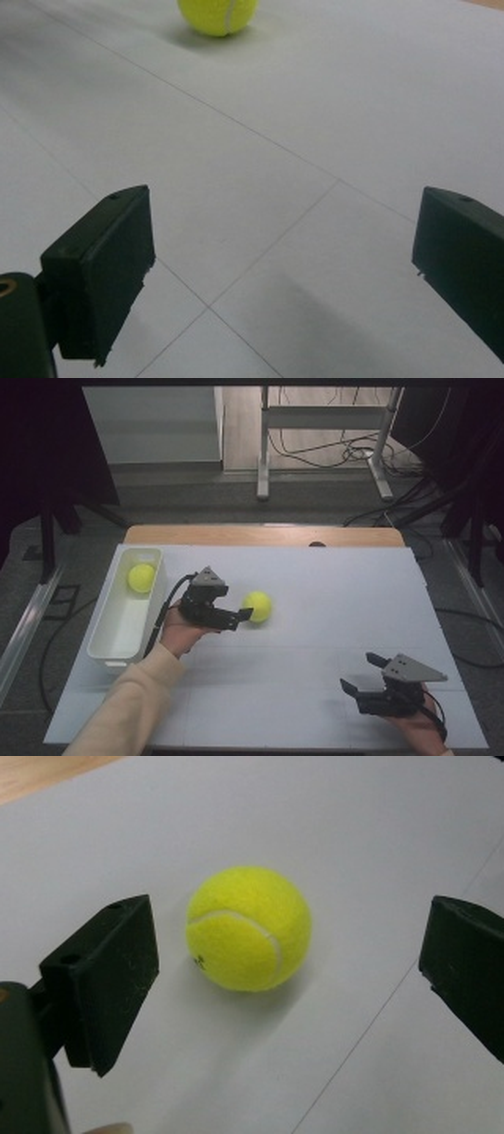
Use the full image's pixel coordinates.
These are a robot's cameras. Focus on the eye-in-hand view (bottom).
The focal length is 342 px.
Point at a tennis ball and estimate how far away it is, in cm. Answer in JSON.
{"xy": [249, 928], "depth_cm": 15.4}
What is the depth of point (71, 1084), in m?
0.160
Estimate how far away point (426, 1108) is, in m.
0.177
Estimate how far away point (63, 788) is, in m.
0.276
